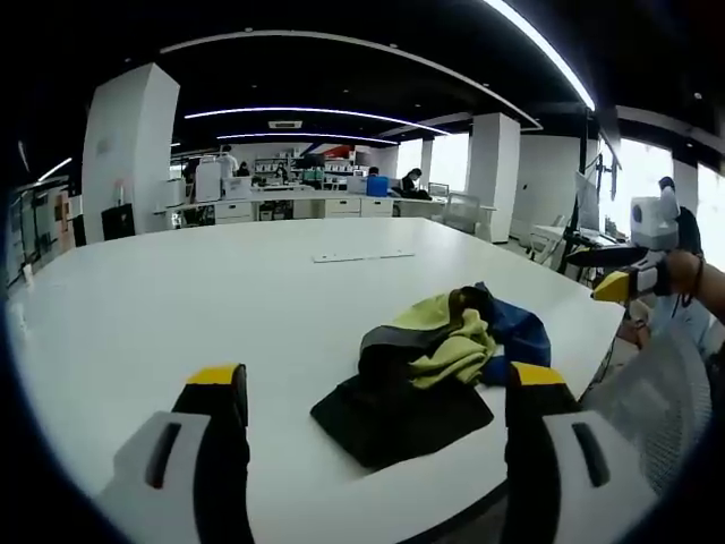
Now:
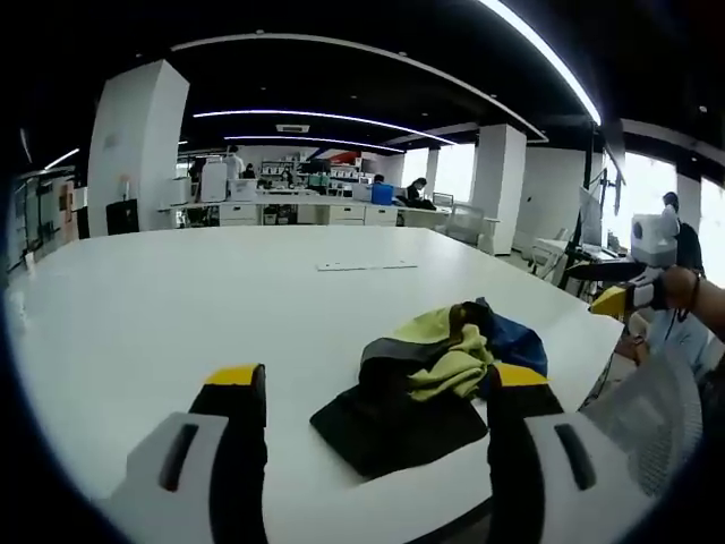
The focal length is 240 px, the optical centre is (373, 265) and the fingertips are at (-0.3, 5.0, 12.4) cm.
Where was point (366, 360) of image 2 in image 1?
[366, 347]
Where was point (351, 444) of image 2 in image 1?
[352, 435]
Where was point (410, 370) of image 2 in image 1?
[411, 356]
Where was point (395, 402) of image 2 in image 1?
[396, 390]
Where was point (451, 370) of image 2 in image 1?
[452, 355]
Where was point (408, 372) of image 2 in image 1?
[409, 359]
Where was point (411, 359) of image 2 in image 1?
[412, 346]
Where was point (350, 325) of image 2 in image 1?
[348, 315]
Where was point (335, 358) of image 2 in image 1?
[333, 350]
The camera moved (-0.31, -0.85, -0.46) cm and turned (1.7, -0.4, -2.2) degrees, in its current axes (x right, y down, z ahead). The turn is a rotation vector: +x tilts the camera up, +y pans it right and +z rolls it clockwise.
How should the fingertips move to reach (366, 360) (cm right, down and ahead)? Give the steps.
Match in image 1: (366, 347)
Lens distortion: small
Corrected for the turn = (366, 347) rotated by (-1.7, 0.4, 2.2) degrees = (364, 355)
Shift in y = 355 - 360 = -5 px, too small to triangulate
Depth by eye ~ 23.1 cm
Right of the camera ~ -0.7 cm
Down from the camera ~ 9.6 cm
From the fingertips = (right, down, depth) - fingertips = (-0.7, 9.6, 23.1) - (-0.3, 5.0, 12.4) = (-0.4, 4.6, 10.7) cm
Between the fingers? no
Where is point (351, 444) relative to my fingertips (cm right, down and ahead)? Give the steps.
Match in image 1: (352, 435)
Lens distortion: too large to triangulate
Depth by eye ~ 16.7 cm
Right of the camera ~ -1.9 cm
Down from the camera ~ 15.8 cm
From the fingertips = (right, down, depth) - fingertips = (-1.9, 15.8, 16.7) - (-0.3, 5.0, 12.4) = (-1.6, 10.8, 4.3) cm
Between the fingers? no
